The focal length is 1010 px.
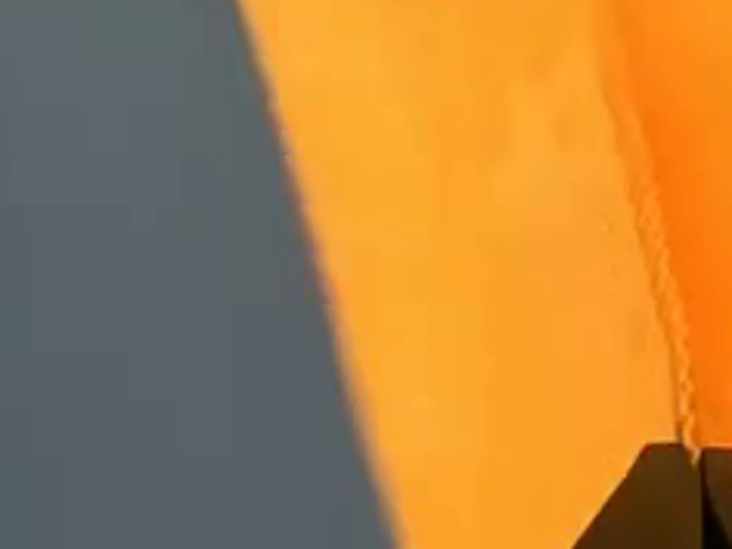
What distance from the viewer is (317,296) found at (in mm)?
250

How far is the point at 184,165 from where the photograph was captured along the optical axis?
11.20 inches

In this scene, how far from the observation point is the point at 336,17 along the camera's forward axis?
257 millimetres

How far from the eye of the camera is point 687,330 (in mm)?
188

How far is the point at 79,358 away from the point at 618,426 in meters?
0.164

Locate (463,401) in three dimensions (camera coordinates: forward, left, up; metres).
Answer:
(0.218, -0.022, -0.028)

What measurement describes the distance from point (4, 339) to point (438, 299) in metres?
0.152

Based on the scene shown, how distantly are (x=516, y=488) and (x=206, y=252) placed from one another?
110 mm

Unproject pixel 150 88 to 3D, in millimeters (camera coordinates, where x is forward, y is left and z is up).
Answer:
(296, 56, 50)

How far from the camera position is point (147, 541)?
27.4 cm

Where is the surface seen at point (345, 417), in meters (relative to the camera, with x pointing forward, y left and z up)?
(0.240, 0.004, -0.033)

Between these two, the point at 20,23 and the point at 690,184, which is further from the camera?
the point at 20,23

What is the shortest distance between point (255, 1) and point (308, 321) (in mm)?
86

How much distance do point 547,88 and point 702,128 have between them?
3.8cm

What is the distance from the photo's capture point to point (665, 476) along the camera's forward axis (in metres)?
0.092

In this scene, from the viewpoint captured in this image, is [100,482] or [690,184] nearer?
[690,184]

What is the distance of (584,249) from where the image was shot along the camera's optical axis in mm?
206

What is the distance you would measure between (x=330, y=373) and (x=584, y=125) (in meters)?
0.084

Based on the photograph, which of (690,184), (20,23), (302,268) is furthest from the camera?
(20,23)

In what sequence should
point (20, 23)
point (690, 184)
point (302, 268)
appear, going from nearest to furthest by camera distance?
point (690, 184), point (302, 268), point (20, 23)

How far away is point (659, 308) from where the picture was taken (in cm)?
19.3

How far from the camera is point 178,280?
280 millimetres
